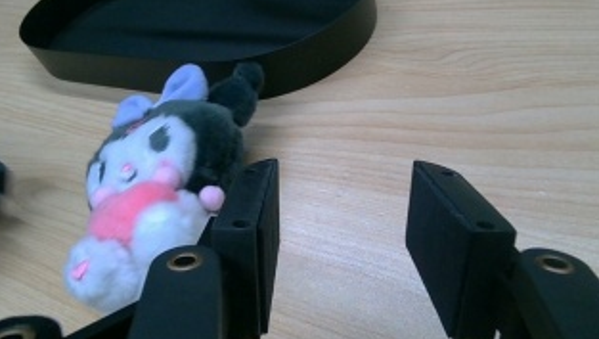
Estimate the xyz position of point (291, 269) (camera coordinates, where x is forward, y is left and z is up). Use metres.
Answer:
(0.171, 0.003, -0.041)

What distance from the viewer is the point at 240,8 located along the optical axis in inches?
13.05

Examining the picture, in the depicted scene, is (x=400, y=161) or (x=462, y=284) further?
(x=400, y=161)

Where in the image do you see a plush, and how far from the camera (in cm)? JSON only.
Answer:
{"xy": [157, 188], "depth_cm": 15.1}

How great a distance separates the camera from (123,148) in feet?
0.56

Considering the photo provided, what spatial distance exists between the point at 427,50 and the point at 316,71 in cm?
6.7

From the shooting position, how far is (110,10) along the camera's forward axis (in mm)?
391

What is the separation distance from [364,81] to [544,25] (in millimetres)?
108

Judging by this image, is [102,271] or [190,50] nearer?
[102,271]

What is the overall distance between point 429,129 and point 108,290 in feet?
0.51

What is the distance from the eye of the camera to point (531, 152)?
7.12 inches

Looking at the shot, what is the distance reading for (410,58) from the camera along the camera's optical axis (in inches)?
9.63

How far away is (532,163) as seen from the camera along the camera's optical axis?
177 millimetres

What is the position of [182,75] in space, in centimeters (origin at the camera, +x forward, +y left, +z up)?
(19.6, 5.4, 4.4)

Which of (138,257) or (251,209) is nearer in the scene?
(251,209)

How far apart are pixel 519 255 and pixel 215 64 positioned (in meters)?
0.20

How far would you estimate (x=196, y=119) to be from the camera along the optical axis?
174 millimetres

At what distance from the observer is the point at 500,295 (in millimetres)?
73
